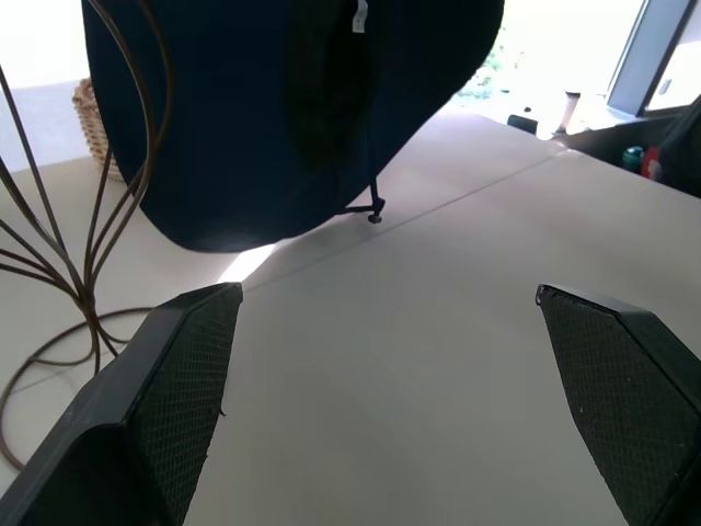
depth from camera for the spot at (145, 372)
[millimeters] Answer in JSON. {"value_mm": 63}
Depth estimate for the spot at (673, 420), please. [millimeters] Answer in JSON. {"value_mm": 61}
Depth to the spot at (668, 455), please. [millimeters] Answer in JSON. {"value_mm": 61}
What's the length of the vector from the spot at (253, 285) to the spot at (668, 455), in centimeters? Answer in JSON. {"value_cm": 38.8}
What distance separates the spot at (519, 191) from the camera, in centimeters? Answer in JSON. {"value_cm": 62.0}
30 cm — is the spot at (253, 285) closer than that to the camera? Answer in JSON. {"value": false}
